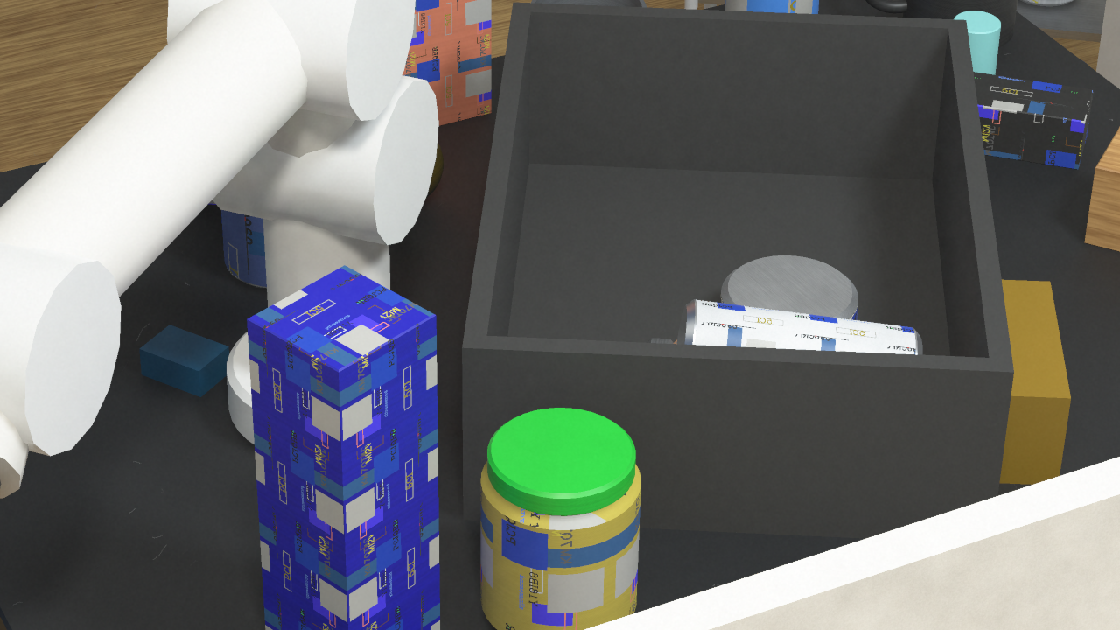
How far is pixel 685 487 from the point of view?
1.56 metres

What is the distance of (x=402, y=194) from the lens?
5.113 feet

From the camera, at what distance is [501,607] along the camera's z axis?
4.866ft

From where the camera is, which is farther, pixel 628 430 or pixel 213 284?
pixel 213 284

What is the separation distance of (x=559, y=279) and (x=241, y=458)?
0.27m

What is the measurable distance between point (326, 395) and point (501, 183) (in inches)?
13.34

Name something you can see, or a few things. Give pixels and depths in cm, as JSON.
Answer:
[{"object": "jar", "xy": [559, 522], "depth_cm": 143.7}]

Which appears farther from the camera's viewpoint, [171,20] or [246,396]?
[246,396]

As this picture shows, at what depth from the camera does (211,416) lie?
166.1 cm

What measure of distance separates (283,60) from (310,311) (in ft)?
0.47

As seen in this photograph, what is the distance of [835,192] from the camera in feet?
6.15

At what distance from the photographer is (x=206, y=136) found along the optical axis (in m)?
1.39

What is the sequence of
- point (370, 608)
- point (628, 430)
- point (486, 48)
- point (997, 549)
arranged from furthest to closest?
1. point (486, 48)
2. point (628, 430)
3. point (370, 608)
4. point (997, 549)

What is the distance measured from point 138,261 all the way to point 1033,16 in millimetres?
1853

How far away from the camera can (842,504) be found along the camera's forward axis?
1.56 meters

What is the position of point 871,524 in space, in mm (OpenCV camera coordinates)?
(176, 118, 1568)

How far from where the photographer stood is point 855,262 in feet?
5.92

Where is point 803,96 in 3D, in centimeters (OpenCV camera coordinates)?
(16.3, -14.6, 185.8)
